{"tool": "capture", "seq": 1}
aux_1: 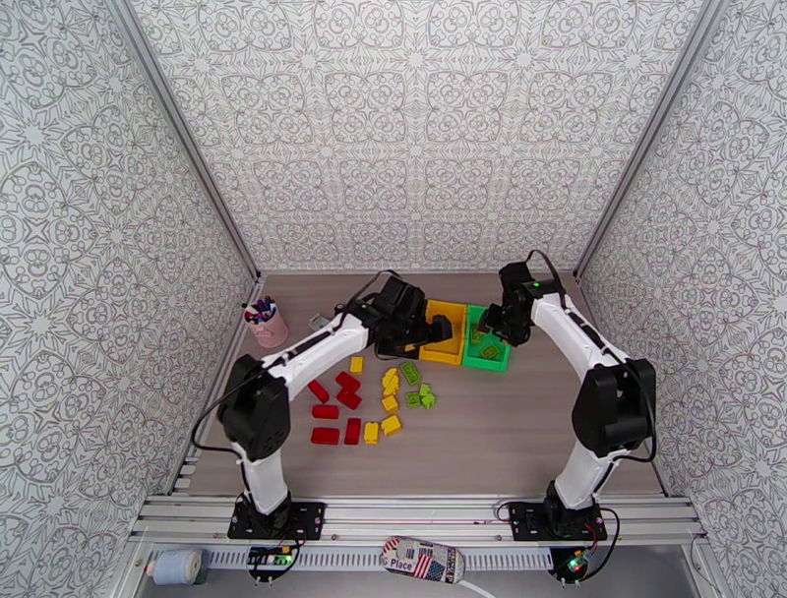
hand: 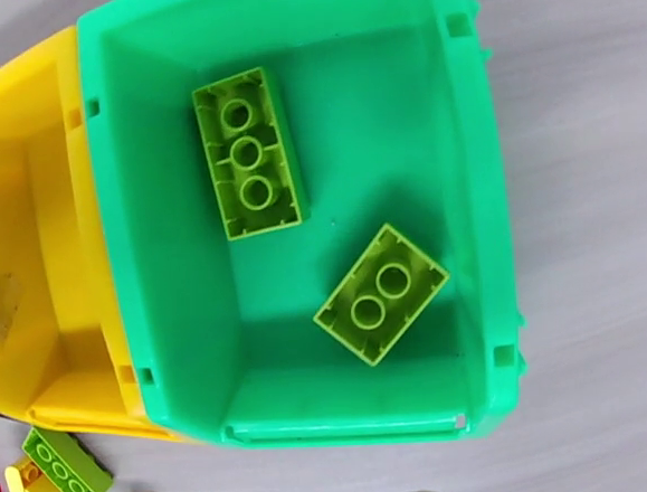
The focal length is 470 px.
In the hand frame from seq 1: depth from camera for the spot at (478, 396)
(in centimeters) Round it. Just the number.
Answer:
14
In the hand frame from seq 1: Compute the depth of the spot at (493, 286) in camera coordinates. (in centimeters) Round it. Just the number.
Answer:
12
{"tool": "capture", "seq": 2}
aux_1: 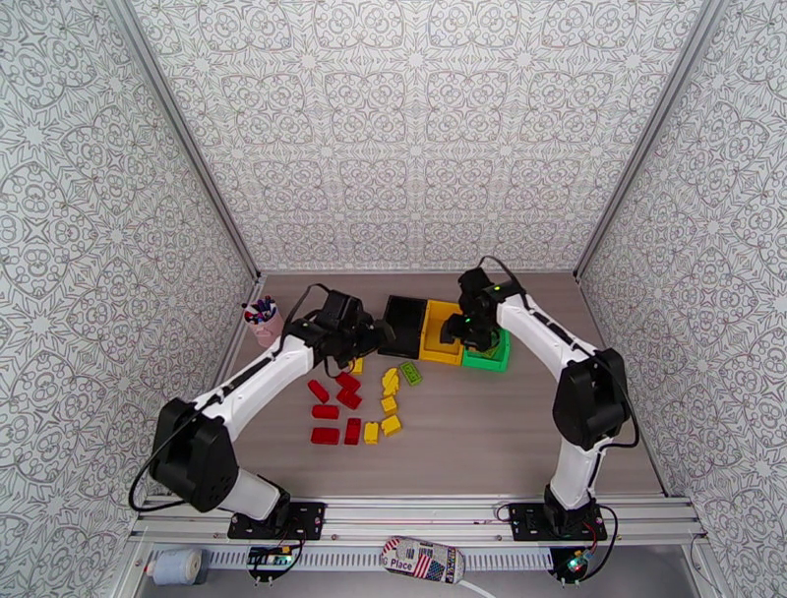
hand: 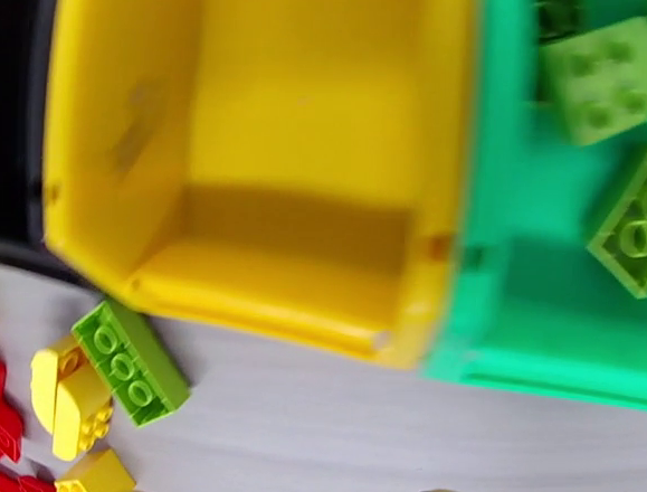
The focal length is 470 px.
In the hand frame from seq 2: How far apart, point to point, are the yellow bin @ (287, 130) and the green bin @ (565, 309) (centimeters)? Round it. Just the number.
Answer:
13
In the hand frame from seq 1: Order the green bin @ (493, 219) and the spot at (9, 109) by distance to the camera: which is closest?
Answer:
green bin @ (493, 219)
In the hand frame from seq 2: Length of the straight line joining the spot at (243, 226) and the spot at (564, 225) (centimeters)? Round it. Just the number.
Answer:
13
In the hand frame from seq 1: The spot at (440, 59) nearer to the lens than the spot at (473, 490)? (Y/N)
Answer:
Y
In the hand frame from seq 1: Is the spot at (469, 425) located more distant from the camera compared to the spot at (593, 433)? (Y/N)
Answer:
N
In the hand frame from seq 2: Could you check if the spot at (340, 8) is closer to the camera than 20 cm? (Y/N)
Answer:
Y
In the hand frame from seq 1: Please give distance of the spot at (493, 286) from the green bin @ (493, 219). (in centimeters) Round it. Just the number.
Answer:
2
